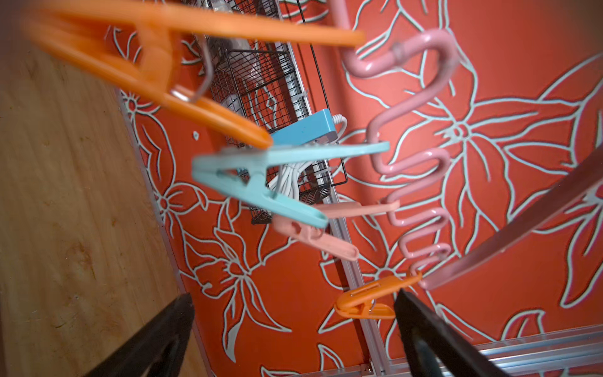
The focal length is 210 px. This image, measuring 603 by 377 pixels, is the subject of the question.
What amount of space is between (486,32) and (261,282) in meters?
0.639

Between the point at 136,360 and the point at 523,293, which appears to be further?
the point at 523,293

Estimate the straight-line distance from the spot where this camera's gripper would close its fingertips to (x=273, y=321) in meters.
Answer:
0.476

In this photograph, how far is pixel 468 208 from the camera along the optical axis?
40.2cm

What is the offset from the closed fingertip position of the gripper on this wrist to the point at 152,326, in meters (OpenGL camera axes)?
(-0.050, 0.004, 0.021)

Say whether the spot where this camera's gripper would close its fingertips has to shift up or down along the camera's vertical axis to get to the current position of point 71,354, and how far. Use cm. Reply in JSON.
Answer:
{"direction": "down", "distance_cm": 16.9}

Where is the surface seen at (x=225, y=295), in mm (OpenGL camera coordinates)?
(-169, -252, -512)

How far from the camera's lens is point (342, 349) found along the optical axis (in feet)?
1.552

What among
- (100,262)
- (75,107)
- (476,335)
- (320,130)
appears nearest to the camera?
(320,130)

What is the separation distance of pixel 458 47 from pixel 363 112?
0.634 feet

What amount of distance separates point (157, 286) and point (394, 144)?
554mm

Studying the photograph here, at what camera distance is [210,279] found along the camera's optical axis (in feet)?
1.687

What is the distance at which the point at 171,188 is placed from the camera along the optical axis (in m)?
0.513

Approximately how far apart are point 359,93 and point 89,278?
1.821 ft

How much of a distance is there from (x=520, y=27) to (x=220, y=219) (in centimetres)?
67.1

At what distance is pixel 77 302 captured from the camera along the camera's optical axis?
31.0 cm

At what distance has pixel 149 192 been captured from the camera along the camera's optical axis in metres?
0.501

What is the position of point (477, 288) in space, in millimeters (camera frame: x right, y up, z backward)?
(354, -190, -409)

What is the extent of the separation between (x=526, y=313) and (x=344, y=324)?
0.337 metres

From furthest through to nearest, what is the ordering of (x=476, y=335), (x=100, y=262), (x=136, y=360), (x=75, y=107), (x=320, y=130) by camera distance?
(x=476, y=335) > (x=75, y=107) > (x=100, y=262) > (x=320, y=130) > (x=136, y=360)

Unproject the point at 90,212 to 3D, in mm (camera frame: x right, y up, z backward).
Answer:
(-350, -46, -360)

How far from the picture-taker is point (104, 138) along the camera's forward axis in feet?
1.380

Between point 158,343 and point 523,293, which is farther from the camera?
point 523,293

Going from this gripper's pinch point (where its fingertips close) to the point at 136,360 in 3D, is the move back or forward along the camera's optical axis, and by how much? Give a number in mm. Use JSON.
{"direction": "back", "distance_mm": 31}

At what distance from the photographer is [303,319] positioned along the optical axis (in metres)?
0.483

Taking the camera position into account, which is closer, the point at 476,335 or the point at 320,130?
the point at 320,130

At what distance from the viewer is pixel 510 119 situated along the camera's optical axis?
1.240 feet
